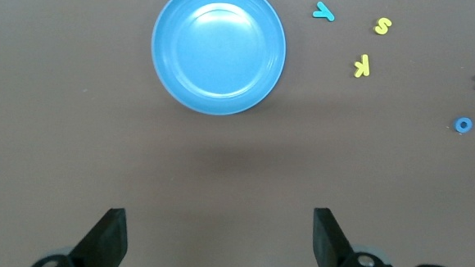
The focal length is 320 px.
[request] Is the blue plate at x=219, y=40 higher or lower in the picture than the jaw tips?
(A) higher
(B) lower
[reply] A
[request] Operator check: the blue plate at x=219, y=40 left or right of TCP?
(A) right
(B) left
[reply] B
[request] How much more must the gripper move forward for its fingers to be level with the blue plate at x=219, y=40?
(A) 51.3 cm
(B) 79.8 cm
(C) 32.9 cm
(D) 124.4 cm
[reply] C
